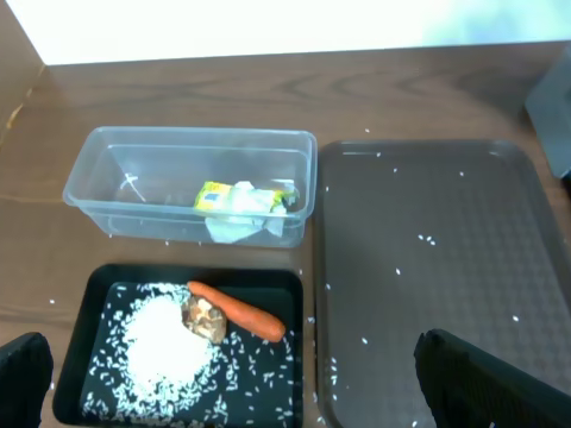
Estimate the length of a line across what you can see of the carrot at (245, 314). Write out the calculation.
Real size ≈ 13.5 cm
Opposite edges: (188, 284), (284, 335)
Apparent size = √((284 - 188)² + (335 - 284)²) = 109 px
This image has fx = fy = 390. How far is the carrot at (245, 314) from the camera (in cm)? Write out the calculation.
Distance = focal length · real size / apparent size = 390 · 13.5 / 109 = 48.3 cm
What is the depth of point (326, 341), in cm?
45.2
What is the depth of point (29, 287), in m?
0.54
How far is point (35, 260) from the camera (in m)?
0.56
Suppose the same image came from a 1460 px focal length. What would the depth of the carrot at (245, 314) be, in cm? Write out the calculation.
Distance = focal length · real size / apparent size = 1460 · 13.5 / 109 = 180.8 cm
